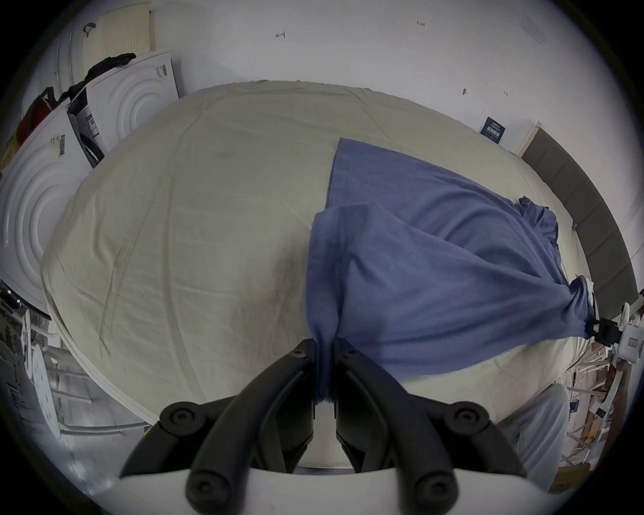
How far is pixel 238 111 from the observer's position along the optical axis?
0.349m

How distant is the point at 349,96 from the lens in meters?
0.494

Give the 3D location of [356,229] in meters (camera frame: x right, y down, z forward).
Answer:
(0.032, -0.027, 0.172)

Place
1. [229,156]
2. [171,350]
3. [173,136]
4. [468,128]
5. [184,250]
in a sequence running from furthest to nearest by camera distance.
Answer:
[468,128]
[173,136]
[229,156]
[184,250]
[171,350]

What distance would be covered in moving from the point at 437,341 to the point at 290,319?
129mm

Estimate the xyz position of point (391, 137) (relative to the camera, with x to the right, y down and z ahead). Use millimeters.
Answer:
(141, -245, 322)

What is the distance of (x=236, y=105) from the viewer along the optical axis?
37.8 centimetres

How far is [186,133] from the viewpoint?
29.4 centimetres

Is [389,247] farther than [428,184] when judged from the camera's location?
No

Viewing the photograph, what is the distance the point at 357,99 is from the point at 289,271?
624mm

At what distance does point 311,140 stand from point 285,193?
0.454 feet

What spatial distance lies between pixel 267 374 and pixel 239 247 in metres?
0.135

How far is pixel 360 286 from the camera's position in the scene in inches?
5.62

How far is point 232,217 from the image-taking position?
0.629ft

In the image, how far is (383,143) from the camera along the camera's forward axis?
11.89 inches

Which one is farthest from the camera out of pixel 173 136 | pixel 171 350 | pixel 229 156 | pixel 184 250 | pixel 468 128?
pixel 468 128

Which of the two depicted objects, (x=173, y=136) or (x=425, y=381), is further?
(x=173, y=136)

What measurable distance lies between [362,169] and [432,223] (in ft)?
0.395

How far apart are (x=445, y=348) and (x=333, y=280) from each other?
0.119 metres

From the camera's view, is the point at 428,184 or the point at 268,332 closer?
the point at 268,332

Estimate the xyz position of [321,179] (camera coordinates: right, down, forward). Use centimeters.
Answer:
(0.0, -10.0, 23.1)

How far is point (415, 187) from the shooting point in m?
0.226

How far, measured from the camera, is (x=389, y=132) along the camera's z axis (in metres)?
0.337
